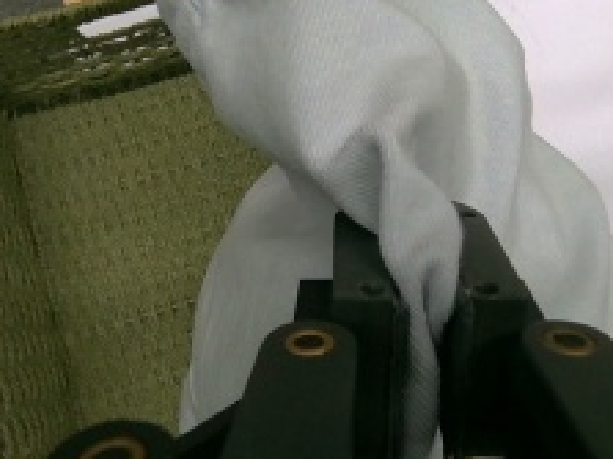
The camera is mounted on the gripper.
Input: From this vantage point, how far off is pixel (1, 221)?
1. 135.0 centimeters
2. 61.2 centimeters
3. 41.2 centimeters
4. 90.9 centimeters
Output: 3.
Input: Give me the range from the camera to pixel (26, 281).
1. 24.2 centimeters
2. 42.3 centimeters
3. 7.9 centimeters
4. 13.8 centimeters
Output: 2.
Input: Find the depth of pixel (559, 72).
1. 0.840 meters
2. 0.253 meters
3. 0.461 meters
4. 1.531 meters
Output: 3.
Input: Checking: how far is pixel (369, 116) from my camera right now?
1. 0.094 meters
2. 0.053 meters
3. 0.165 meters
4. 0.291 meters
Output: 1.
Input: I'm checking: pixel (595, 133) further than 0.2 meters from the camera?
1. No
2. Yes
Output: 2.
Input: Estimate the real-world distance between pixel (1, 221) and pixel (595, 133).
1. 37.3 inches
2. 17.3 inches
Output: 2.
